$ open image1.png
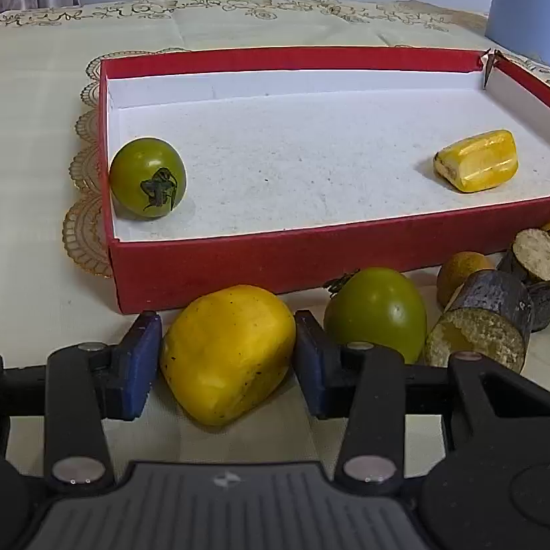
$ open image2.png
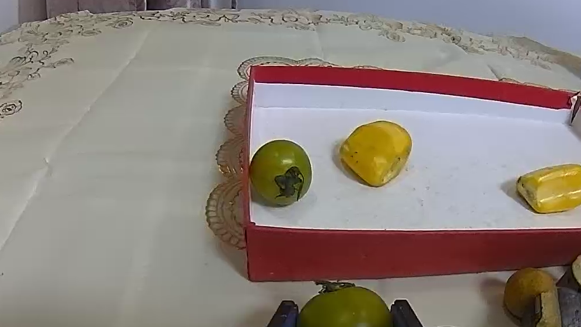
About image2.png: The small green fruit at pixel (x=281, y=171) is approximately 33mm in width.
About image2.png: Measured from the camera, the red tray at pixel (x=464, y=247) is 202mm away.
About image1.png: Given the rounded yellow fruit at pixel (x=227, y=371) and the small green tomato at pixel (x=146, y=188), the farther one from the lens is the small green tomato.
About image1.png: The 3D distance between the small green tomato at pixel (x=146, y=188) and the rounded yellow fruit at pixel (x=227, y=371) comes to 98mm.
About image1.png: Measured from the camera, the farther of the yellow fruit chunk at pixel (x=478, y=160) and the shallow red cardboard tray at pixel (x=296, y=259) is the yellow fruit chunk.
